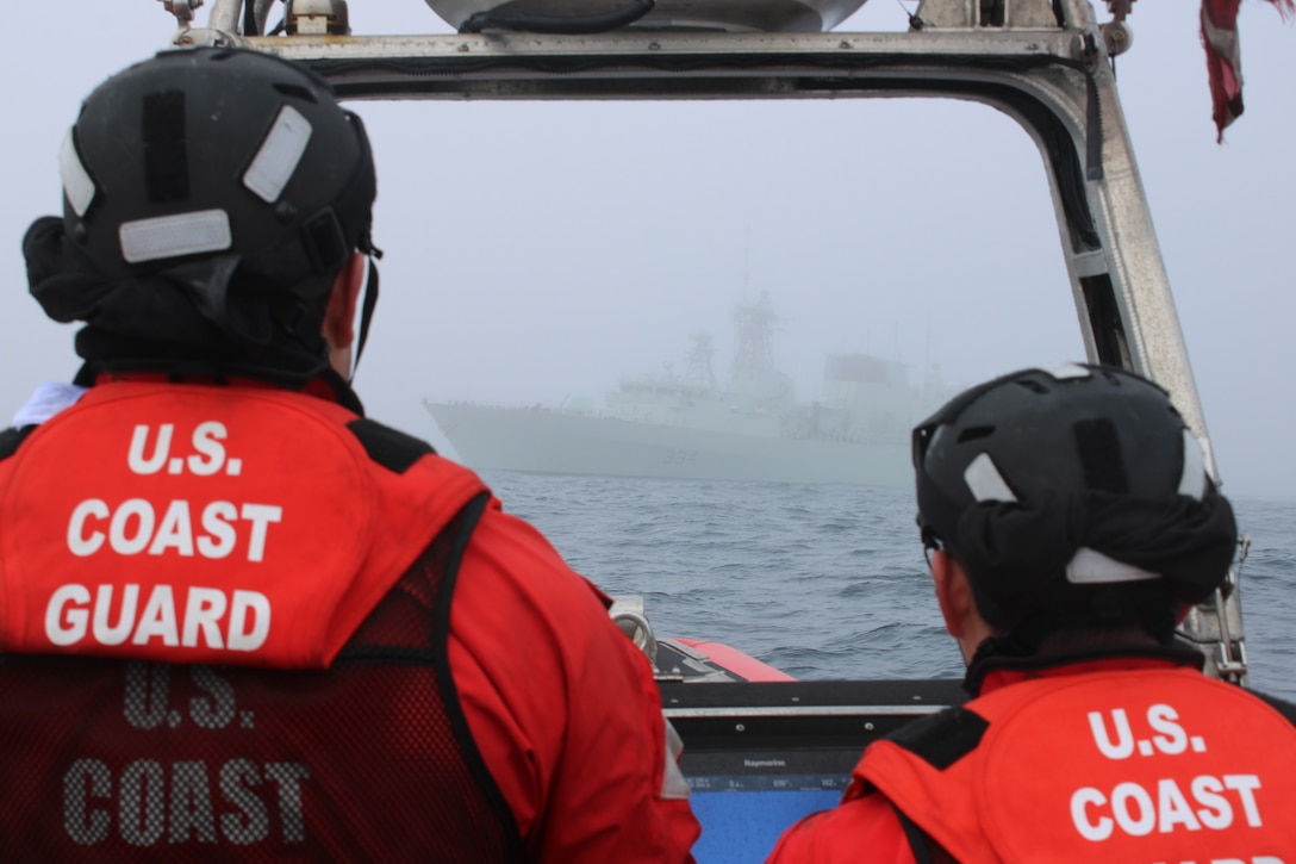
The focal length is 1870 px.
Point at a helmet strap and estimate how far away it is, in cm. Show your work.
Location: (367, 309)
Endpoints: (353, 378), (378, 250)
Size in pixels = sqrt((378 - 353)**2 + (378 - 250)**2) = 130 px
Actual size ~ 11.4 cm
Distance = focal length * actual size / size in pixels = 1870 * 11.4 / 130 = 164.0 cm
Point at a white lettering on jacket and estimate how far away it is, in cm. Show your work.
Location: (160, 617)
Endpoints: (45, 615), (268, 620)
Size in pixels = sqrt((268 - 45)**2 + (620 - 615)**2) = 223 px
Actual size ~ 16.0 cm
Distance = focal length * actual size / size in pixels = 1870 * 16.0 / 223 = 134.2 cm
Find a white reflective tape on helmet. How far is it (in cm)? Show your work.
Location: (175, 235)
Endpoints: (122, 243), (229, 229)
Size in pixels = sqrt((229 - 122)**2 + (243 - 229)**2) = 108 px
Actual size ~ 8.0 cm
Distance = focal length * actual size / size in pixels = 1870 * 8.0 / 108 = 138.5 cm
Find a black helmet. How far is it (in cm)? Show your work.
Location: (206, 201)
Endpoints: (30, 279), (362, 131)
Size in pixels = sqrt((362 - 30)**2 + (279 - 131)**2) = 363 px
Actual size ~ 27.6 cm
Distance = focal length * actual size / size in pixels = 1870 * 27.6 / 363 = 142.2 cm
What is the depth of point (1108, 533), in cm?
144.8
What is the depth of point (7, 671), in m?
1.372
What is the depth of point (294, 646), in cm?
133.8
